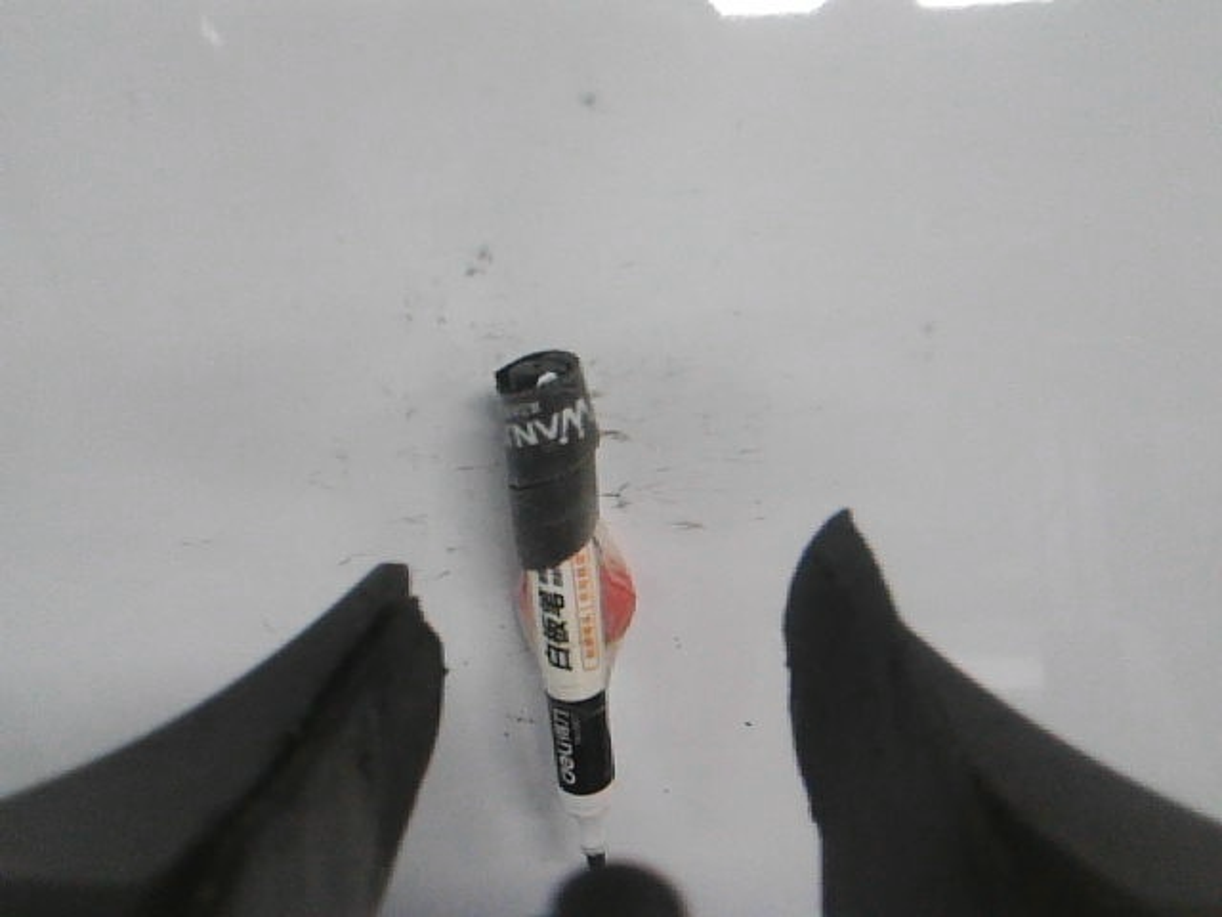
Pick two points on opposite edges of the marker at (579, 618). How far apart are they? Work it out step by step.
Actual size: about 11.0 cm
Edges: (541, 351), (604, 792)
Size in pixels = sqrt((604 - 541)^2 + (792 - 351)^2) = 445 px
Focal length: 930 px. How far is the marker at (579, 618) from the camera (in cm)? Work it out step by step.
Depth = focal length * actual size / size in pixels = 930 * 11.0 / 445 = 23.0 cm
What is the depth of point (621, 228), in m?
0.210
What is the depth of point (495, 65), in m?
0.198
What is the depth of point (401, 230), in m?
0.211
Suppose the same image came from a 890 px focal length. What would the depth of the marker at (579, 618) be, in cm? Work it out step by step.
Depth = focal length * actual size / size in pixels = 890 * 11.0 / 445 = 22.0 cm
